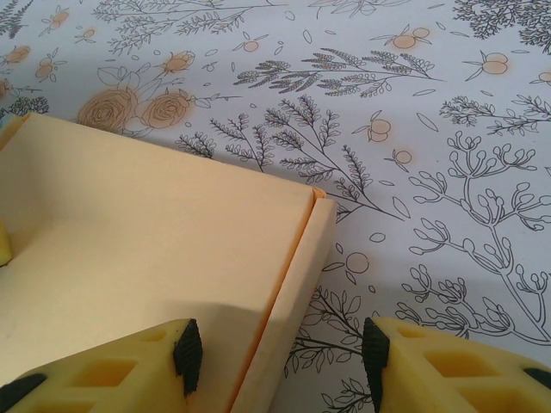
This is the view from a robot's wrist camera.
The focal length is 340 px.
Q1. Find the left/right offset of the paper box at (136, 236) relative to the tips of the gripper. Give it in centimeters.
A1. left 4.9

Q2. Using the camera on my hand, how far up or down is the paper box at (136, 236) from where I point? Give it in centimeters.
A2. up 1.5

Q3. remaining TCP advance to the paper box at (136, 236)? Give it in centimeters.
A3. 2.9

